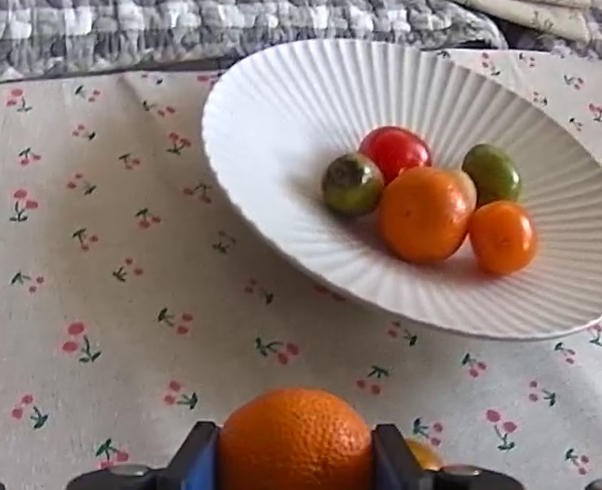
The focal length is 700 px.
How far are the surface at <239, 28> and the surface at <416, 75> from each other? roughly 11.0 centimeters
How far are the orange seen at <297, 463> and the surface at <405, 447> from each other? roughly 2.2 centimeters
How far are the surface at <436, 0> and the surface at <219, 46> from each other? roughly 18.4 centimeters
